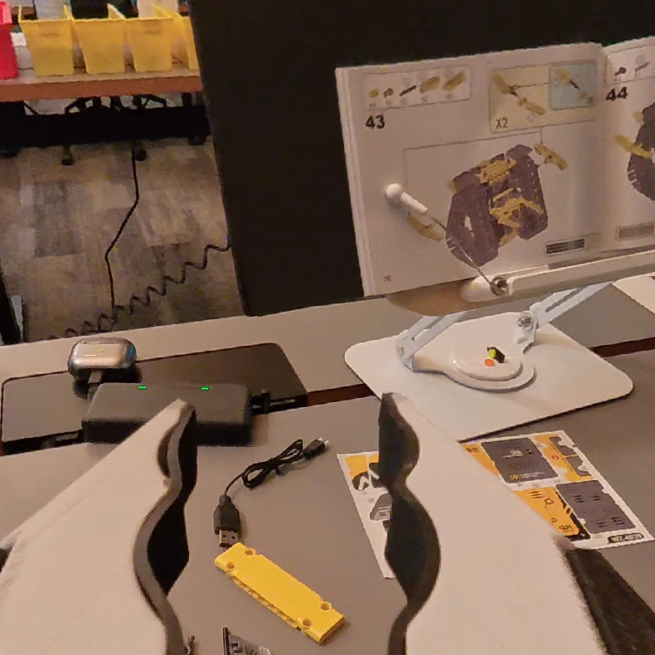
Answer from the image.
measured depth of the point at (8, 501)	44.6 centimetres
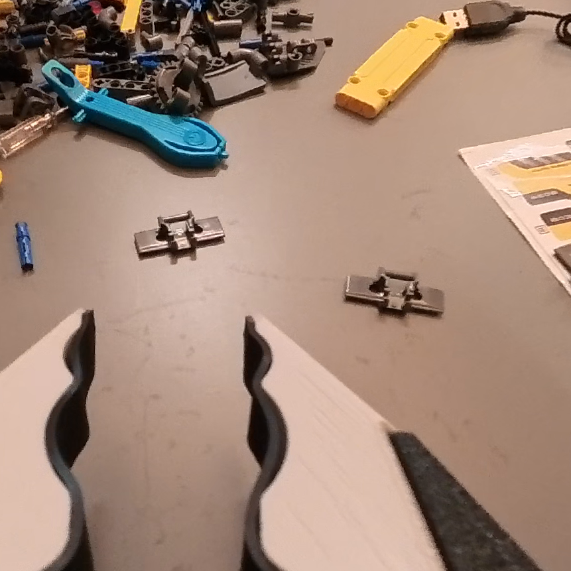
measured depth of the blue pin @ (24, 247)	21.2 centimetres
